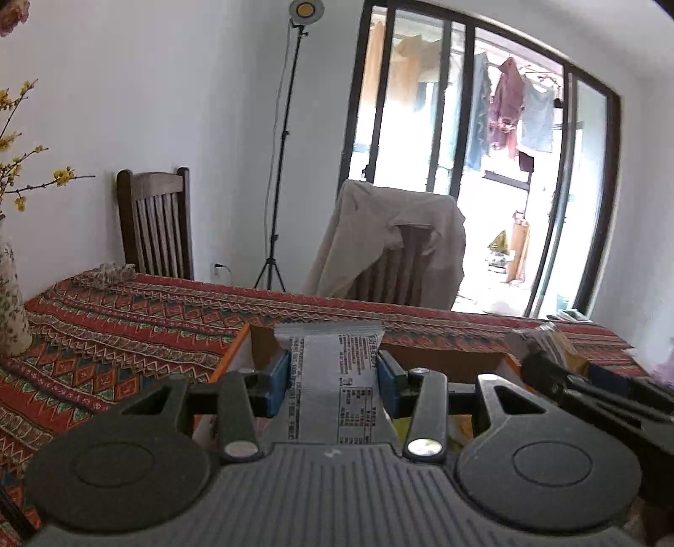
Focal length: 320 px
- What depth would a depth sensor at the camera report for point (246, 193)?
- Depth: 1.755m.
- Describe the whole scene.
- A black gripper holds a pale printed packet in front of an open box on a table with a red patterned cloth. Behind the table are two wooden chairs, one draped with a light garment, and a lamp on a tripod stand. Dark-framed glass doors at the back show clothes hanging in a bright area beyond.
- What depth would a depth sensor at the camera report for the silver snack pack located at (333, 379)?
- Looks like 0.127m.
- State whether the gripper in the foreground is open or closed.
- Closed on a packet
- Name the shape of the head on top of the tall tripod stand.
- Round
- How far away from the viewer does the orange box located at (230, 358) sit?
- The depth is 0.281m.
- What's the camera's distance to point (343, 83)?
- I'd say 1.627m.
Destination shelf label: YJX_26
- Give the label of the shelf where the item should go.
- YJX_26
